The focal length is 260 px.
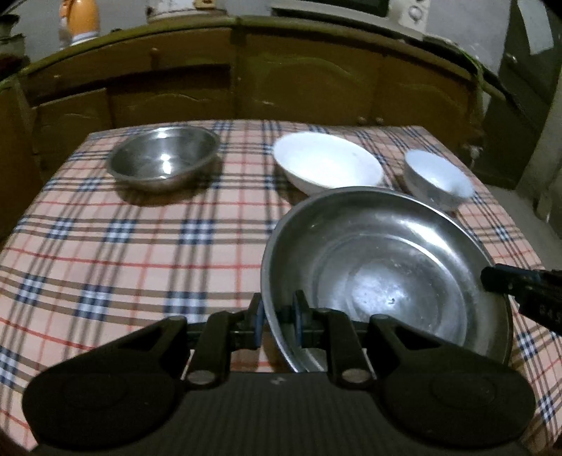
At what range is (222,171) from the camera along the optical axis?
0.371 metres

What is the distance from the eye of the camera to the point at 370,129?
561 mm

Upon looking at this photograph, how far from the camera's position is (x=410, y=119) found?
2.140ft

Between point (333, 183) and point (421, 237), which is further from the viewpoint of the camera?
point (333, 183)

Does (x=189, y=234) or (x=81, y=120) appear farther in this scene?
(x=81, y=120)

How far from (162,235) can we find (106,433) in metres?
0.268

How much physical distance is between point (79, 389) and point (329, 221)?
20.4 cm

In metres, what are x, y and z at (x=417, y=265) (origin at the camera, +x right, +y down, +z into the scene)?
(0.123, 0.023, 0.213)

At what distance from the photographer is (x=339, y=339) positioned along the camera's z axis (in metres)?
0.080

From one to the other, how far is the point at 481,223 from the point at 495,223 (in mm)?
42

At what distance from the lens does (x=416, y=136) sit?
0.594 m

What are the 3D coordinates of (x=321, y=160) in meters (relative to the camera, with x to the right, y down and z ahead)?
(0.061, -0.118, 0.378)

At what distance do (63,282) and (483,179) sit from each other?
2.126m

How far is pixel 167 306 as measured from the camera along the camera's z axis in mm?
220

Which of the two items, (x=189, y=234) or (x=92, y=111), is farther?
(x=92, y=111)

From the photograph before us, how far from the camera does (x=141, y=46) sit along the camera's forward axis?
0.451m

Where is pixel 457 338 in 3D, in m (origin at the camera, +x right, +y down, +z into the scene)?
(0.144, 0.081, 0.168)

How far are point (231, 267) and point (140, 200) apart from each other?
0.552 ft

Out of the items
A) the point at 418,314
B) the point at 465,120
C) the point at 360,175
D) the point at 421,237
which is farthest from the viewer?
the point at 465,120

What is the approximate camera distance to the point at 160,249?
0.263 meters

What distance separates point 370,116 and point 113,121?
75.1 cm

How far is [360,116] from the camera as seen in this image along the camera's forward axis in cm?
65.2

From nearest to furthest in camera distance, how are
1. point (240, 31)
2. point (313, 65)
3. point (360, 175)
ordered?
point (360, 175) < point (240, 31) < point (313, 65)
